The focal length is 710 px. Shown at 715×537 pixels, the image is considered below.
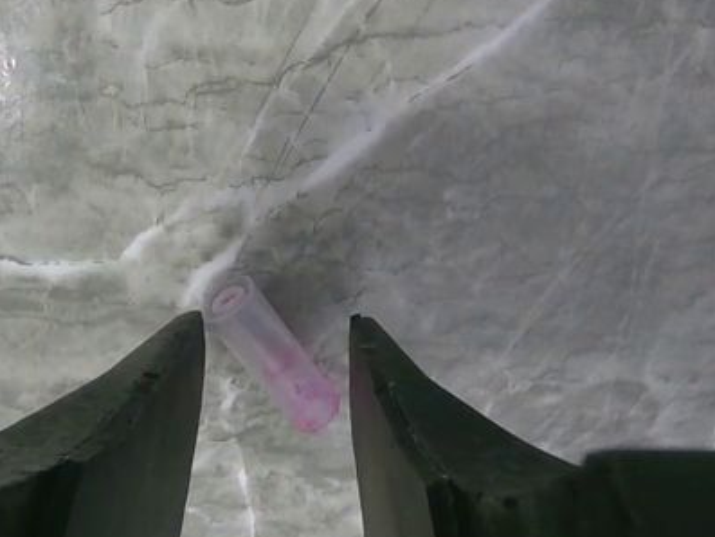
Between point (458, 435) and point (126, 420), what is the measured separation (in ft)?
0.134

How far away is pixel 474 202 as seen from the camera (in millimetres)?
147

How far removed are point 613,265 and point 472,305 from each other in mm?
32

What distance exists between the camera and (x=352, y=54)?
126 mm

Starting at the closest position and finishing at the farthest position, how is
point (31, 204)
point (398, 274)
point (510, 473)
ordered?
point (510, 473)
point (31, 204)
point (398, 274)

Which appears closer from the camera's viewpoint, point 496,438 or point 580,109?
point 496,438

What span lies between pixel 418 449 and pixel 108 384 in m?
0.047

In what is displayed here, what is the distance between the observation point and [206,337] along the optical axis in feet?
0.487

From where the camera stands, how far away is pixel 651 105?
0.140 m

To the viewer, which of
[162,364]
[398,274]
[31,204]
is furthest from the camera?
[398,274]

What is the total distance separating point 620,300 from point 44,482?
5.34 inches

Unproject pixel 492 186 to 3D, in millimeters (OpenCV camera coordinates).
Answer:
(27, -17, 145)

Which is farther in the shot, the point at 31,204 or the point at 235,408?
the point at 235,408

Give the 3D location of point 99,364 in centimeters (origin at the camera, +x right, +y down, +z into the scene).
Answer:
(-5.8, 2.2, 15.7)

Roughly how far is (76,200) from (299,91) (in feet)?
0.161

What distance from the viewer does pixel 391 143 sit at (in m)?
0.137

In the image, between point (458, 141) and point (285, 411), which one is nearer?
point (458, 141)

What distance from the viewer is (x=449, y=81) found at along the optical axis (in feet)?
0.432

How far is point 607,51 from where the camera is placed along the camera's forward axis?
0.133 meters

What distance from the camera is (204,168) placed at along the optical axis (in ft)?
0.441

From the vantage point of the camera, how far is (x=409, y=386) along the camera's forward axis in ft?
0.335

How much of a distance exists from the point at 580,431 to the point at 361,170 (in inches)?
3.78

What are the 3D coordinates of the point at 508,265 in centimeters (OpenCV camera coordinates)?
(3.2, -0.1, 15.6)
